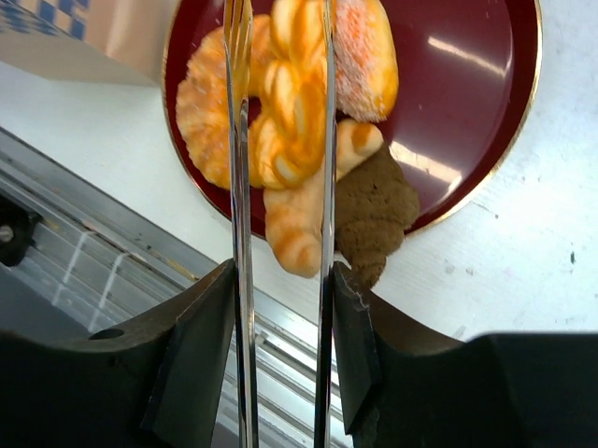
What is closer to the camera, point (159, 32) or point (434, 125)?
point (434, 125)

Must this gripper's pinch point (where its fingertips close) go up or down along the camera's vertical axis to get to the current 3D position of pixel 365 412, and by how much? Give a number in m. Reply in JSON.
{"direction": "down", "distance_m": 0.020}

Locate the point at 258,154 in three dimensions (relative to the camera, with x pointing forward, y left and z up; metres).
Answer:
(0.244, 0.027, 0.050)

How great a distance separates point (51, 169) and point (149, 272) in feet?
0.56

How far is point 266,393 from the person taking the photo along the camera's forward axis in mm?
345

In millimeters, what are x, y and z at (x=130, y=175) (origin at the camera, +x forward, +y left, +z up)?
(370, 172, 54)

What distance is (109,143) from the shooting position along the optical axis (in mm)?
374

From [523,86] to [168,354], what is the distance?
0.990 ft

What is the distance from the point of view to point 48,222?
405 millimetres

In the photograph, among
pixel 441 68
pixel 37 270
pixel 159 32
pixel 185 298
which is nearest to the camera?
pixel 185 298

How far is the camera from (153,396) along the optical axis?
0.06 metres

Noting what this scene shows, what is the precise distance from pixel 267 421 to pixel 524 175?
0.31m

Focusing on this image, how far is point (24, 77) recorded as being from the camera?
1.309ft

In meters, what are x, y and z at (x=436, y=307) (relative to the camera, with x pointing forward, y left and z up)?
(0.301, -0.113, -0.065)

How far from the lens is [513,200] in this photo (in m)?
0.28

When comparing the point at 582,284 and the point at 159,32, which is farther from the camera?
the point at 159,32

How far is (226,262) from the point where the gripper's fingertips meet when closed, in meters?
0.02

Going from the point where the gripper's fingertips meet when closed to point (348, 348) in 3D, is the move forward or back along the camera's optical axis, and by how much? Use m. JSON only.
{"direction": "back", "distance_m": 0.055}

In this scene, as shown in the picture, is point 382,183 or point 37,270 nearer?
point 382,183

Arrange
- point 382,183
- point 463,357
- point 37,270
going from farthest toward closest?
point 37,270 → point 382,183 → point 463,357

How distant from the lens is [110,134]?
37.4 centimetres

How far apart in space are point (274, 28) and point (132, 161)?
0.702 feet

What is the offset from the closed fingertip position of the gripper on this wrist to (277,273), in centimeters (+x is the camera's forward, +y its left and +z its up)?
(18.5, 1.3, -2.4)

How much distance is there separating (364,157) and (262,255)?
0.14m

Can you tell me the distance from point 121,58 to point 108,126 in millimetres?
97

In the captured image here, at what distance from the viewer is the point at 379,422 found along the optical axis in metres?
0.07

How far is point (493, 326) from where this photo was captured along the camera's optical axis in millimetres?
291
